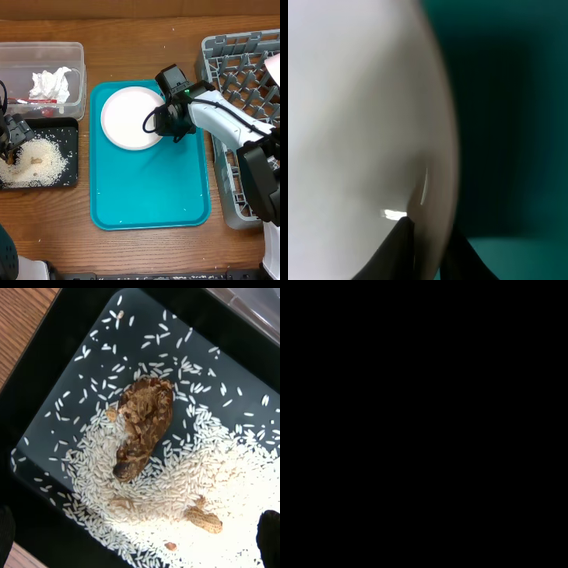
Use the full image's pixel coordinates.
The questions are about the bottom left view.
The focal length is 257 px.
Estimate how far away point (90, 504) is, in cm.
19.4
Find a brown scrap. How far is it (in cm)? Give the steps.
Pixel: (140, 426)
Edges: (140, 472), (147, 378)
Size in pixels = √((147 − 140)² + (472 − 378)²) = 94 px
Actual size ≈ 5.8 cm
Depth = focal length × actual size ÷ size in pixels = 257 × 5.8 ÷ 94 = 15.9 cm
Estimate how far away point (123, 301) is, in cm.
16.6
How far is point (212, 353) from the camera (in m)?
0.164
